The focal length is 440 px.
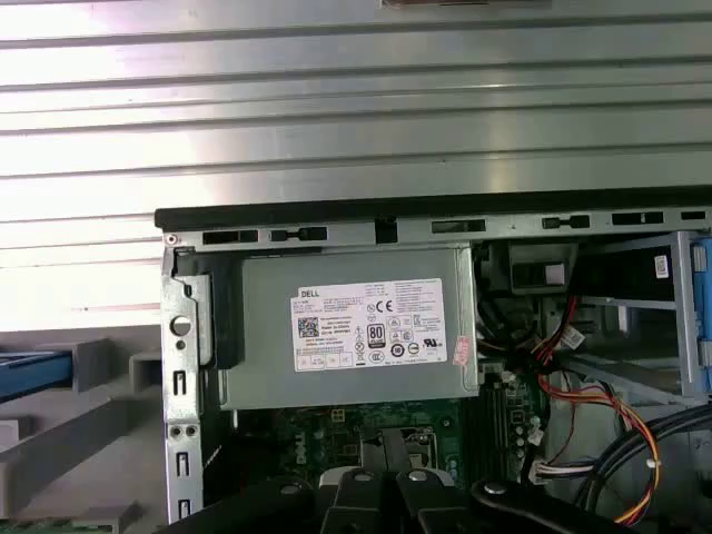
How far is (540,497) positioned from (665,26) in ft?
1.536

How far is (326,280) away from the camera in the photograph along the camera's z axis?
223mm

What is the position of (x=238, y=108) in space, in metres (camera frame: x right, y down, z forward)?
(-0.103, -0.144, 0.384)

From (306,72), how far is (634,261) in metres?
0.298

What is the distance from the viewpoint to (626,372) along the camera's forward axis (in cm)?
28.6

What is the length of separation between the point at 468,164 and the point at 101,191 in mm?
322

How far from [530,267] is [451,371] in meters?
0.068

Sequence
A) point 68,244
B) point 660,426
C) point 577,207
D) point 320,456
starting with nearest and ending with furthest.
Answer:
point 577,207 → point 660,426 → point 320,456 → point 68,244

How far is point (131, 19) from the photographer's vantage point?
384 mm

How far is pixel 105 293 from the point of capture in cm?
37.7

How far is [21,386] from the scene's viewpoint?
11.15 inches

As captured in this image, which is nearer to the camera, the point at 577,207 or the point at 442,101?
the point at 577,207

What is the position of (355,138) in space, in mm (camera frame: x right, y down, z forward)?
(-1, -118, 386)

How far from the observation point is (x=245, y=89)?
15.15 inches

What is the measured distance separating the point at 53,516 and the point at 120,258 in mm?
220

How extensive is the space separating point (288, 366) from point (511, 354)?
210mm

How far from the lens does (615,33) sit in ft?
1.291

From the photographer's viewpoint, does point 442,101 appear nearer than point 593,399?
No

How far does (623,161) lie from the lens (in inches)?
15.40

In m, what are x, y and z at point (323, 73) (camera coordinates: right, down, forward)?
(-0.029, -0.175, 0.387)

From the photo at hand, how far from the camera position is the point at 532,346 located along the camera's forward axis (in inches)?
14.14

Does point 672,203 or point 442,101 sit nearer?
point 672,203

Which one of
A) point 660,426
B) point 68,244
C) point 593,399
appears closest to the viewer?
point 660,426
